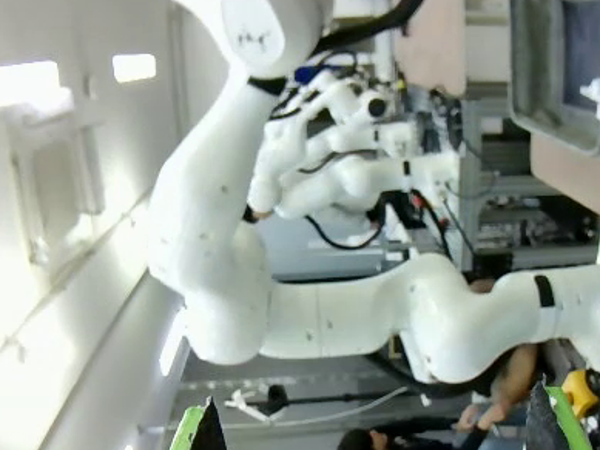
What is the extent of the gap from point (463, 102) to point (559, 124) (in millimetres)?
952

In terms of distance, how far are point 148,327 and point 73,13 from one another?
221.7 centimetres

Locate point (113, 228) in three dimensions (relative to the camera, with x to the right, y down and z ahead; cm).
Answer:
(-119.4, 1.3, 348.5)

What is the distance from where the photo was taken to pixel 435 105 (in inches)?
78.52

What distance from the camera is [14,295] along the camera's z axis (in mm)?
2262

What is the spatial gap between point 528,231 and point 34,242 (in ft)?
7.320

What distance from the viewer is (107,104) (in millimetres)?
3624

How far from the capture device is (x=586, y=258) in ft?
6.417

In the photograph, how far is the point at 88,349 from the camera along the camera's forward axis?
289.0cm

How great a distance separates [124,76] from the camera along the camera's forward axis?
13.175ft

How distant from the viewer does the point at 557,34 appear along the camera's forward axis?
75.4 cm

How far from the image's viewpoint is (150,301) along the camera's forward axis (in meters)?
4.056

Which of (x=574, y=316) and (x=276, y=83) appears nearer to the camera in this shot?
(x=276, y=83)

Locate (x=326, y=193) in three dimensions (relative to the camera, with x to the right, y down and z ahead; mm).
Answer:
(88, -108, 1922)

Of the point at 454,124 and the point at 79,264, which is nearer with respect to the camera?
the point at 454,124

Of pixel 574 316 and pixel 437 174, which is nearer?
pixel 574 316

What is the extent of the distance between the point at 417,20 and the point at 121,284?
7.936 feet

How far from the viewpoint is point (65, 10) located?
302.0 cm

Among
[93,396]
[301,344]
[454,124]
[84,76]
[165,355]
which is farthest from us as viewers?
[165,355]

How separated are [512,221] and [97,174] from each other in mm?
2448

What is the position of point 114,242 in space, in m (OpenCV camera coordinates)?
(-1.185, 0.101, 3.486)

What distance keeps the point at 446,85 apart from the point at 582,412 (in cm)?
121.7

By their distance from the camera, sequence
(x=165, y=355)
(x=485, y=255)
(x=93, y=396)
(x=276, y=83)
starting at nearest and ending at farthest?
(x=276, y=83), (x=485, y=255), (x=93, y=396), (x=165, y=355)
